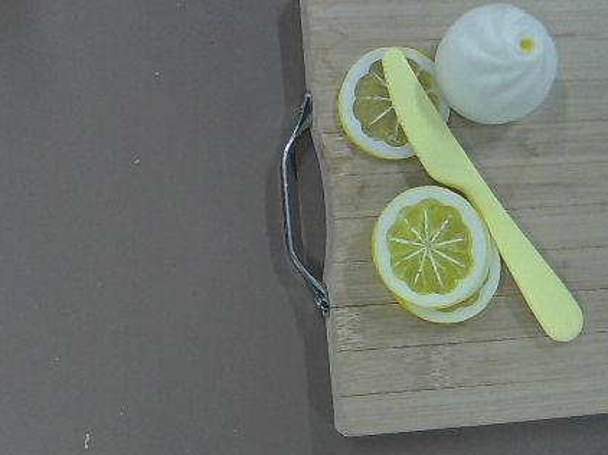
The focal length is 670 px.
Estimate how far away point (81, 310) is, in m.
0.34
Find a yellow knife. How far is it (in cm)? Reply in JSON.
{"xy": [438, 151], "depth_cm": 33.9}
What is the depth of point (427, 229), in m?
0.33
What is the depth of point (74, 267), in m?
0.34
